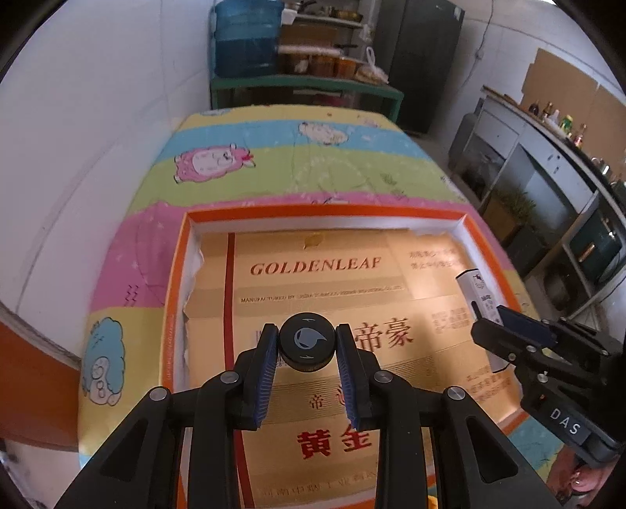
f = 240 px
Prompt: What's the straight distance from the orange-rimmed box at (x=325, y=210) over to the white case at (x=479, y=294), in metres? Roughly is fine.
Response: 0.15 metres

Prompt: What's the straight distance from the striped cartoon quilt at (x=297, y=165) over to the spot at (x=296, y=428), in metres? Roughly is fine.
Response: 0.30 metres

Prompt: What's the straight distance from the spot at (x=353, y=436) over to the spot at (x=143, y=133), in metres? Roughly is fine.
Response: 0.44 metres

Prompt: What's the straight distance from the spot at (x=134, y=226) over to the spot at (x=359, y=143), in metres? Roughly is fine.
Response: 0.37 metres

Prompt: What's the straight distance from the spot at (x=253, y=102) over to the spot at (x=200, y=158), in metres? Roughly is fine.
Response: 1.45 metres

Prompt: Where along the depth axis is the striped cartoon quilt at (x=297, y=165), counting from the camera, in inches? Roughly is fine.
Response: It's about 12 inches away.

